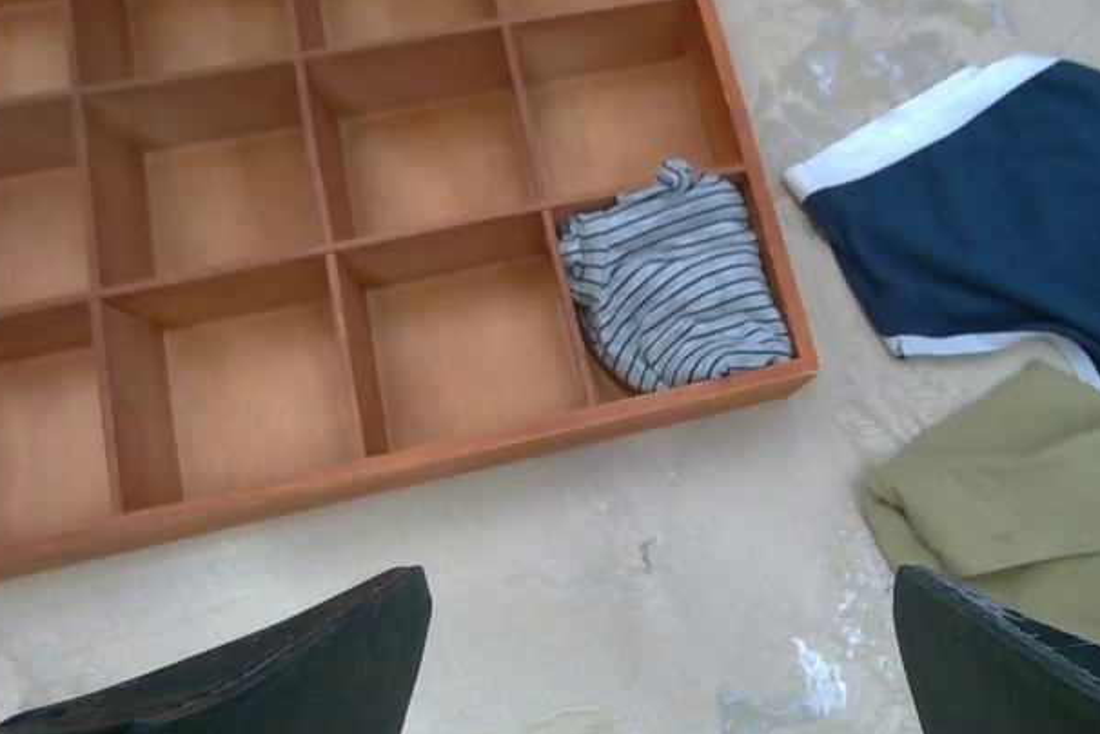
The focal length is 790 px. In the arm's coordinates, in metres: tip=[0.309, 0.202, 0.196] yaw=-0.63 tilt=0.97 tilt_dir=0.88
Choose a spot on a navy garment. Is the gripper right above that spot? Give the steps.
Navy garment: at (1050, 206)
Spot straight below the gripper: (620, 572)
Gap right in the image ≈ 0.204 m
Gap up in the image ≈ 0.168 m
Image right, in the arm's axes = (cos(yaw), sin(yaw)) = (cos(-0.63), sin(-0.63)) = (0.808, -0.589)
Image up, in the arm's axes = (-sin(yaw), cos(yaw)) = (0.589, 0.808)
Move = gap right × image right + gap up × image up = 0.204 × (0.808, -0.589) + 0.168 × (0.589, 0.808) = (0.264, 0.016) m
New position = tip + move = (0.309, 0.202) + (0.264, 0.016) = (0.573, 0.218) m
Distance to move = √(0.264² + 0.016²) = 0.264 m
Lined up (within 0.02 m)? 0.264 ≥ 0.02, so no
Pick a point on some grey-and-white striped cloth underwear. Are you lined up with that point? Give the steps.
Grey-and-white striped cloth underwear: at (665, 269)
Spot straight below the gripper: (620, 572)
Gap right in the image ≈ 0.015 m
Gap up in the image ≈ 0.115 m
Image right, in the arm's axes = (cos(yaw), sin(yaw)) = (cos(-0.63), sin(-0.63)) = (0.808, -0.589)
Image up, in the arm's axes = (-sin(yaw), cos(yaw)) = (0.589, 0.808)
Move = gap right × image right + gap up × image up = 0.015 × (0.808, -0.589) + 0.115 × (0.589, 0.808) = (0.080, 0.084) m
New position = tip + move = (0.309, 0.202) + (0.080, 0.084) = (0.389, 0.286) m
Distance to move = √(0.080² + 0.084²) = 0.116 m
Lined up (within 0.02 m)? 0.116 ≥ 0.02, so no
